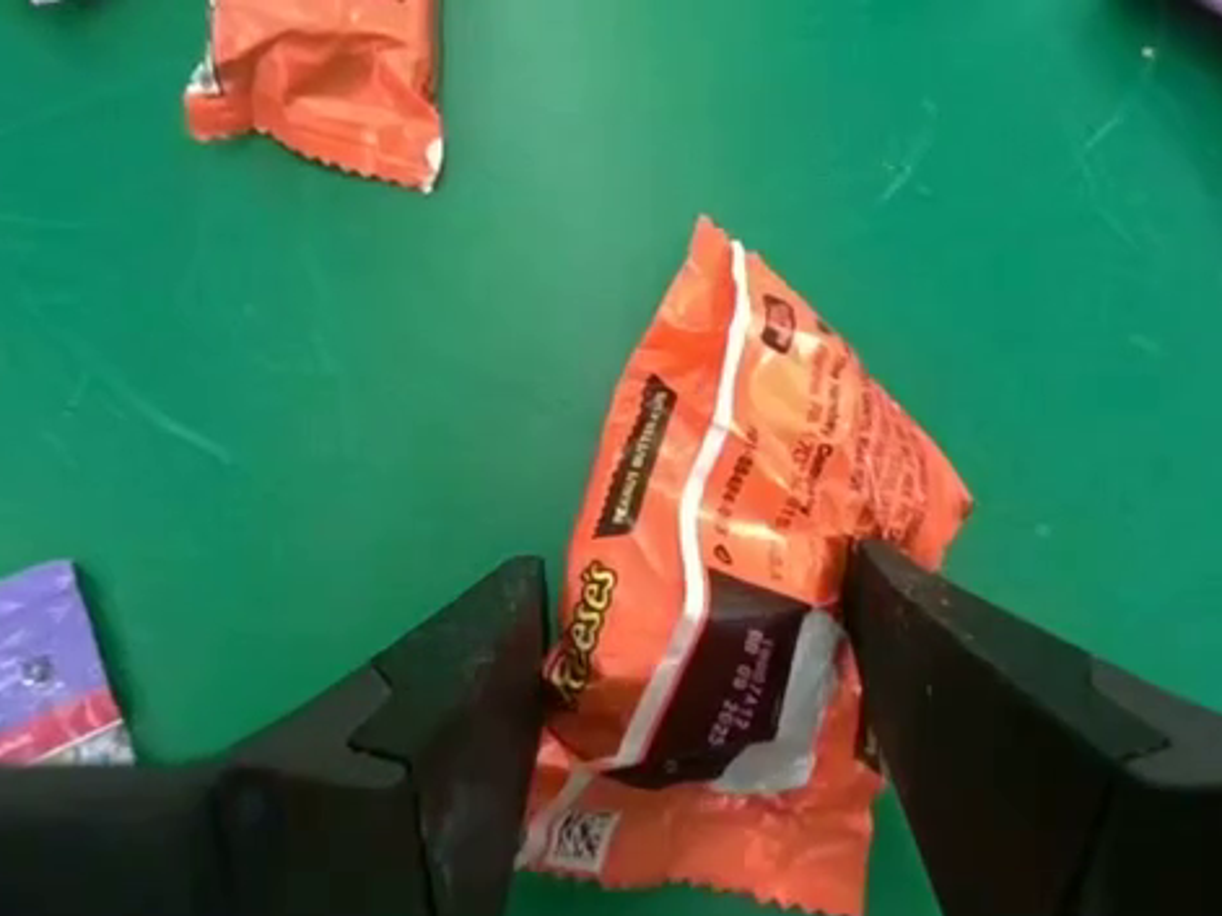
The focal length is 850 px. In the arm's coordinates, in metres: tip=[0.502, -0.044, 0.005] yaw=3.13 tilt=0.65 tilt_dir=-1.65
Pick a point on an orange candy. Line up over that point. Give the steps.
Orange candy: at (748, 556)
Going straight down, the gripper lands at: (700, 611)
Gap right in the image: about 0.004 m
Gap up in the image: about 0.004 m
Image right, in the arm's axes = (cos(yaw), sin(yaw)) = (cos(3.13), sin(3.13)) = (-1.000, 0.012)
Image up, in the arm's axes = (-sin(yaw), cos(yaw)) = (-0.012, -1.000)
Move = gap right * image right + gap up * image up = 0.004 * (-1.000, 0.012) + 0.004 * (-0.012, -1.000) = (-0.004, -0.004) m
New position = tip + move = (0.502, -0.044) + (-0.004, -0.004) = (0.498, -0.048) m
Length of the move = sqrt((-0.004)^2 + (-0.004)^2) = 0.006 m
Lined up to begin with (within 0.02 m)? 0.006 < 0.02, so yes
